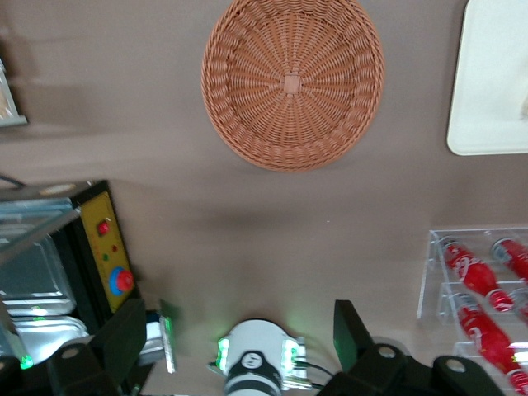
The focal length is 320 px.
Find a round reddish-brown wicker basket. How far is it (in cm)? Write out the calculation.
Location: (292, 68)
Edge pixels: (201, 85), (382, 85)
Size in pixels = 382 - 201 = 181 px
Physical size ≈ 28.9 cm
Depth = focal length × physical size / size in pixels = 320 × 28.9 / 181 = 51.1 cm
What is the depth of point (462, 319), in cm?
50.8
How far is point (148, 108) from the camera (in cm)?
59.6
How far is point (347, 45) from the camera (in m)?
0.520
